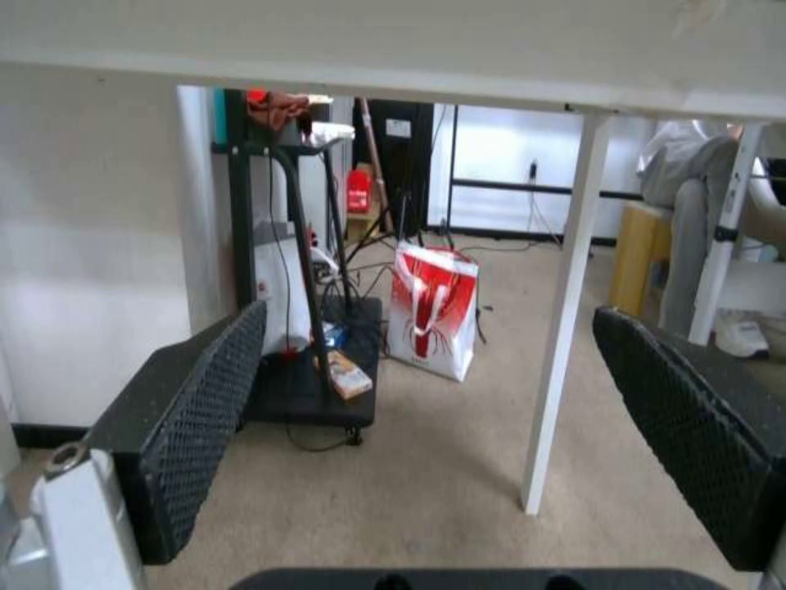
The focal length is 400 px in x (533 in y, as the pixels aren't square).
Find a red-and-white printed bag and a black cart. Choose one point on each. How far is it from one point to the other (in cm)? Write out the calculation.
Red-and-white printed bag: pixel (434, 319), depth: about 132.7 cm
Black cart: pixel (286, 397), depth: about 109.1 cm
Gap across the image: about 45.0 cm
Depth gap = 132.7 - 109.1 = 23.6 cm
Distance = sqrt(gap across the image^2 + depth gap^2) = sqrt(45.0^2 + 23.6^2) = 50.8 cm
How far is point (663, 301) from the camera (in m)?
1.647
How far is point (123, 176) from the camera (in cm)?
81.2
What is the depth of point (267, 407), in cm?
104.7
